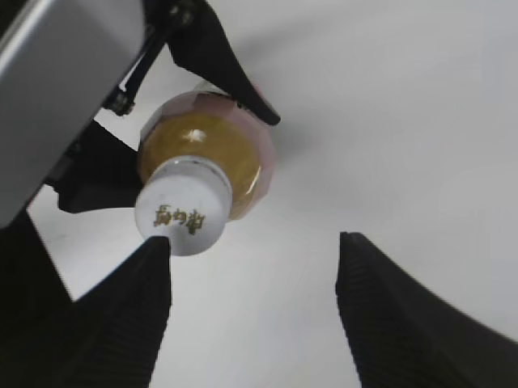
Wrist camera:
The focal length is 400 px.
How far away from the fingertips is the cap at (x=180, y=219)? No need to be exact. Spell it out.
Three centimetres
